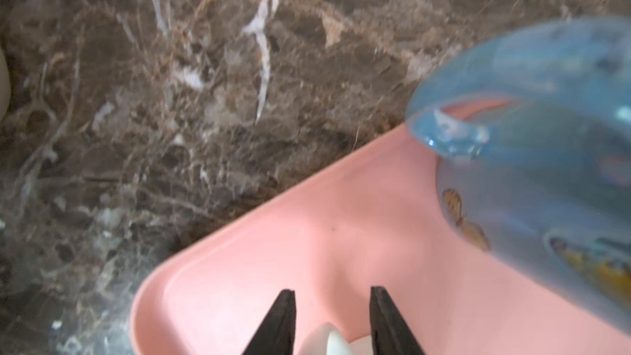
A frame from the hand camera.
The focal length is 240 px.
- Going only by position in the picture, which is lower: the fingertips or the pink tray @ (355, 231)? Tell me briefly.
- In the picture, the fingertips appear lower than the pink tray @ (355, 231).
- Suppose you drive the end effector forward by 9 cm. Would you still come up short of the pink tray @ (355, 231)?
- no
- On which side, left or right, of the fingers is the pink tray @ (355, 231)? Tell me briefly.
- In the photo, the pink tray @ (355, 231) is found to the right of the gripper.
